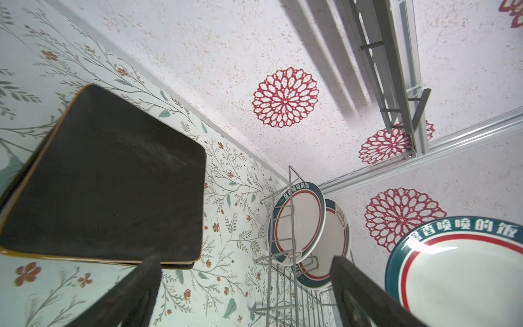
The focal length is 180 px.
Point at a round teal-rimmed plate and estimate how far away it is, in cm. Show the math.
Position in the image: (333, 244)
Edge pixels: (310, 288), (343, 212)
Size in pixels = sqrt((343 - 310)^2 + (288 - 212)^2) = 83 px
Real size ≈ 17.4 cm
Distance from the camera = focal length * real size / size in pixels = 180 * 17.4 / 83 = 37.7 cm
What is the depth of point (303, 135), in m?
0.58
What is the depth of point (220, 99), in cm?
47.3
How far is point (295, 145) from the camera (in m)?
0.61
